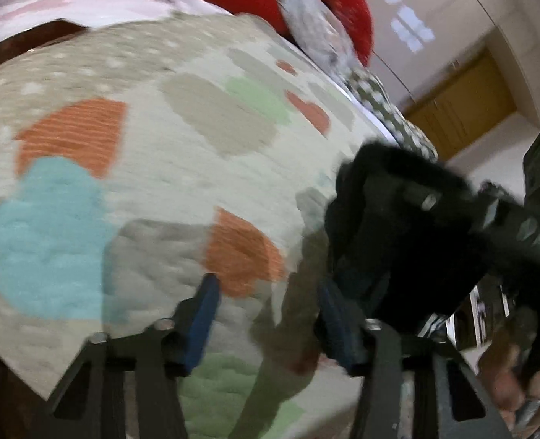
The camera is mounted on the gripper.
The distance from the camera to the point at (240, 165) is 7.2 inches.
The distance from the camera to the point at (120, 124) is 5.1 inches.
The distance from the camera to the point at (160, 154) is 5.5 inches.
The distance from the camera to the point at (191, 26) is 9.7 inches.
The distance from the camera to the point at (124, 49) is 6.2 inches.
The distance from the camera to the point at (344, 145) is 13.7 inches.
